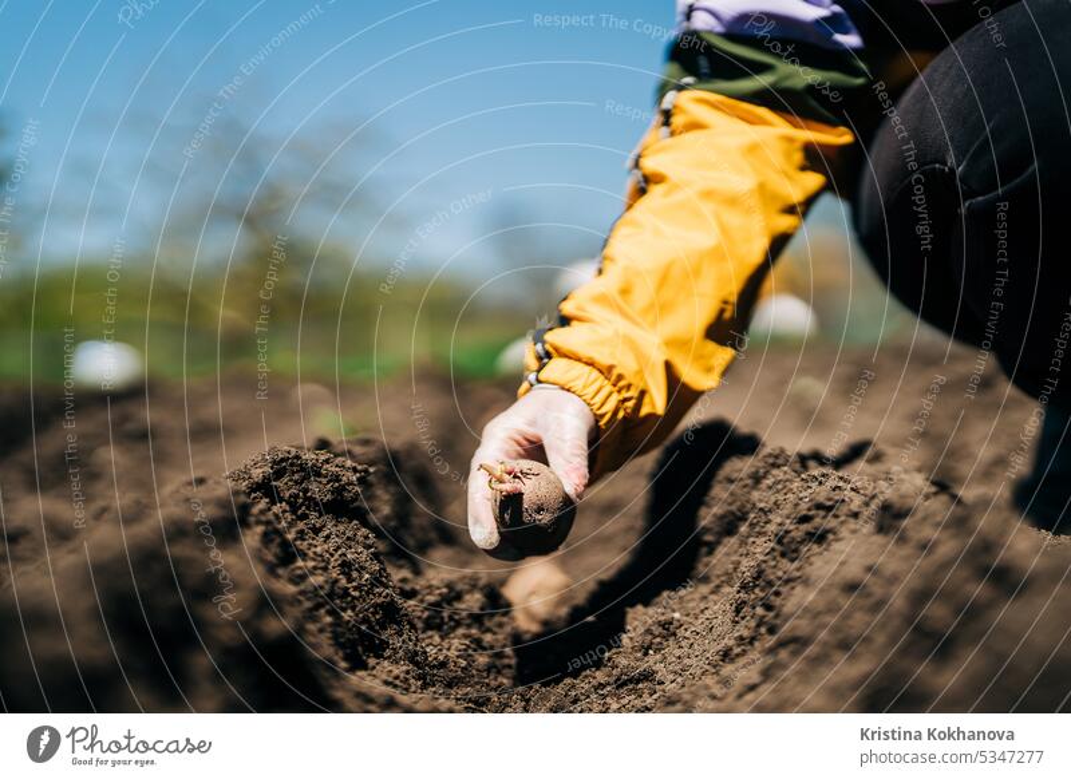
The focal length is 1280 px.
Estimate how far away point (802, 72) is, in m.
0.926
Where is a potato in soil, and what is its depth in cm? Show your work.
Location: (529, 507)
Edges: (510, 461), (546, 553)
Apparent span = sqrt((546 - 510)^2 + (553 - 461)^2) = 99 px
Actual span: about 6.5 cm
Depth = focal length * actual span / apparent span = 1280 * 6.5 / 99 = 84.0 cm
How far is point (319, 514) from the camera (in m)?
0.939
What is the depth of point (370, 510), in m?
0.966
